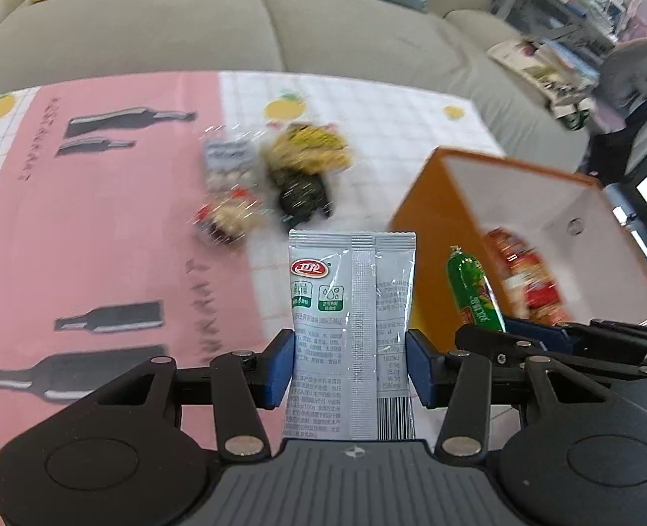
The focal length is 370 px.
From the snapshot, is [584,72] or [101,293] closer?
[101,293]

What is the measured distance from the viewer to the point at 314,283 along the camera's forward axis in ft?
0.514

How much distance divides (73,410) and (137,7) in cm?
80.9

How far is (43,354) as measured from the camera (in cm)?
23.2

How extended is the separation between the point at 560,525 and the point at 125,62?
26.08 inches

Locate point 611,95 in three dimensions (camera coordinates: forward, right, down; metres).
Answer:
(0.958, 1.065, -0.623)

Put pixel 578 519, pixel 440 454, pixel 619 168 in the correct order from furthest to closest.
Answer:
pixel 619 168
pixel 440 454
pixel 578 519

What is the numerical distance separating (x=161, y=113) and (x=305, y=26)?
43.9 centimetres

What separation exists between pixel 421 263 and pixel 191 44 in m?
0.531

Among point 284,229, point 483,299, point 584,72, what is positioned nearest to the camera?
point 483,299

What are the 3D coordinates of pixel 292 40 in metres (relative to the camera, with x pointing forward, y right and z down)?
(0.638, -0.070, -0.440)

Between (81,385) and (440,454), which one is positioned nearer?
(440,454)

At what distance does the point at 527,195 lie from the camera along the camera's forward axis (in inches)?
16.05

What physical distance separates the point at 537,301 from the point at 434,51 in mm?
691

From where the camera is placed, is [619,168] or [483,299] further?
[619,168]

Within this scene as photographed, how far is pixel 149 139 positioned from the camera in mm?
385

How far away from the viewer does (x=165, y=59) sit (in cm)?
49.2

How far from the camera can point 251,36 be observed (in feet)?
1.963

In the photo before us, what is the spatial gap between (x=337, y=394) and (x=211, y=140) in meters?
0.332

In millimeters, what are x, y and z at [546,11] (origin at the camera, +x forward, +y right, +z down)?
(1130, 967, -1119)

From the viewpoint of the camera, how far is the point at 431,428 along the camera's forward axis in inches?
11.31

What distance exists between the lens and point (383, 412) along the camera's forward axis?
0.135 meters

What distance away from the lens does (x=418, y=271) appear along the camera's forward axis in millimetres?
353
